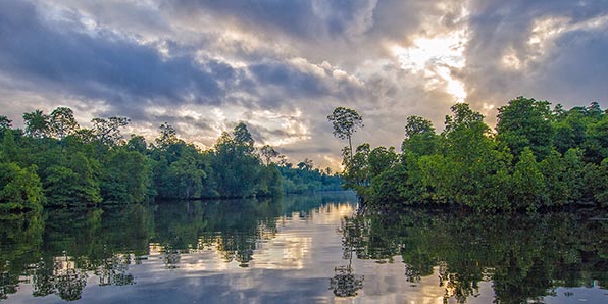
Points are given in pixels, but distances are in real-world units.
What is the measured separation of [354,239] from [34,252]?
15.8 meters

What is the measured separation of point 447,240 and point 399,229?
7.06 meters

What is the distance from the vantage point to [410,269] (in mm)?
14563

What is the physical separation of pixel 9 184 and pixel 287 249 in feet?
164

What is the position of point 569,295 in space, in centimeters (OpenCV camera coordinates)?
(675, 364, 1101)

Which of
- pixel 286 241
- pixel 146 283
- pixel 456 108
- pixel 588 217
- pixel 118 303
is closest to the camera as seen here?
pixel 118 303

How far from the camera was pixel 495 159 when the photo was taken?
40979 mm

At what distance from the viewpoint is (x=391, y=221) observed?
3552 cm

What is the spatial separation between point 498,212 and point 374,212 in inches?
525

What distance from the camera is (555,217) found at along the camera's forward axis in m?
35.5

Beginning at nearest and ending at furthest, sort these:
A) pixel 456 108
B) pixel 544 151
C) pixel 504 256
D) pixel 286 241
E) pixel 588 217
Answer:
pixel 504 256 → pixel 286 241 → pixel 588 217 → pixel 544 151 → pixel 456 108

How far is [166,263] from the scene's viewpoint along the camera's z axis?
16972mm

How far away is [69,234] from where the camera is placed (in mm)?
29276

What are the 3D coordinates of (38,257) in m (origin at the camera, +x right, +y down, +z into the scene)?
(-11.52, 4.58, 18.74)

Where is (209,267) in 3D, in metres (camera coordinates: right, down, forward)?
(-3.47, 4.26, 15.92)

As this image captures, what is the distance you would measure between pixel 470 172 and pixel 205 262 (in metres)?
31.4

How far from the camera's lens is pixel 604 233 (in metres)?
24.1

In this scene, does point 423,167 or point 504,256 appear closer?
point 504,256

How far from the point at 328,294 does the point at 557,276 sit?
714cm

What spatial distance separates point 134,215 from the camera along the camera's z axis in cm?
4967

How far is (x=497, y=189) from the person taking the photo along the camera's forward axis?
3898cm

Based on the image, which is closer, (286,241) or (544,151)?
(286,241)
